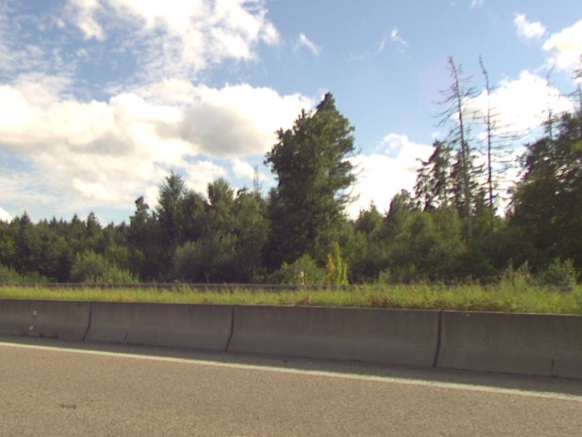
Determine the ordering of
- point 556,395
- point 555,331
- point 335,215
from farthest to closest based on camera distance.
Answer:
point 335,215, point 555,331, point 556,395

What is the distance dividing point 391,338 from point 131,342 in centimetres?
499

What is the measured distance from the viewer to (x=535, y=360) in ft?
32.0

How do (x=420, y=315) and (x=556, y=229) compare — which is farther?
(x=556, y=229)

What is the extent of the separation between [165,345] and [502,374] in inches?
225

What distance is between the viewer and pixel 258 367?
408 inches

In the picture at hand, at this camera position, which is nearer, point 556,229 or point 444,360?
point 444,360

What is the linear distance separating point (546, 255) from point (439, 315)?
5660 cm

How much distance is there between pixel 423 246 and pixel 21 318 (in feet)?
180

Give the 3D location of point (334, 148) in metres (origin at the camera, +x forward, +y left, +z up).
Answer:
(81.23, -4.36, 7.30)

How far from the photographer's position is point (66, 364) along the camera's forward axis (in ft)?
34.7

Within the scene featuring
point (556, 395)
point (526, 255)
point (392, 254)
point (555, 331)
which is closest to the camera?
point (556, 395)

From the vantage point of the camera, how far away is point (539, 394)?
8449 millimetres

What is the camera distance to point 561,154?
64517mm

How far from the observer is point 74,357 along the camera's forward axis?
449 inches

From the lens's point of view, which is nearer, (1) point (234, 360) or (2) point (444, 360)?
(2) point (444, 360)

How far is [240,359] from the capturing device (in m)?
11.3

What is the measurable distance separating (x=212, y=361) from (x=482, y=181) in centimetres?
6527

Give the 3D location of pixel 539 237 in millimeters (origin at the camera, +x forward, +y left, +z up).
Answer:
(64407, -19869, -1647)

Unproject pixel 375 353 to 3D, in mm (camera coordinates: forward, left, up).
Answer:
(10833, -1178, -1903)

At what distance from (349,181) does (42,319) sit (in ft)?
213

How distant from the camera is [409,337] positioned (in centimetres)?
1069

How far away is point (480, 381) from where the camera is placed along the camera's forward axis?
30.2 feet
